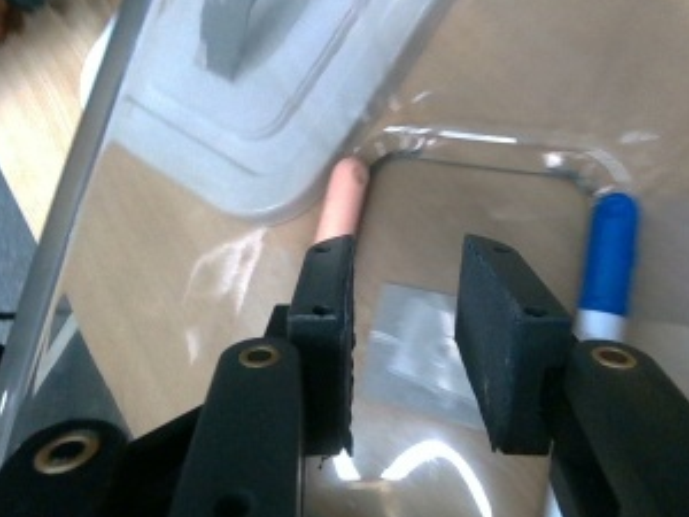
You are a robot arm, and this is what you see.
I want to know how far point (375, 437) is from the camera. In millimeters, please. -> The depth is 213 mm.
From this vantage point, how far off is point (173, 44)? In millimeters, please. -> About 276 mm from the camera.
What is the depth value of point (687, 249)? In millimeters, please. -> It's roughly 192 mm from the lens.
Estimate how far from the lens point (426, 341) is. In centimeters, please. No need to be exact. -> 21 cm or so.
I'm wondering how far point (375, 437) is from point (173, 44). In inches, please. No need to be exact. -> Estimated: 9 in.
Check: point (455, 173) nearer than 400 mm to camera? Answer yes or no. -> yes
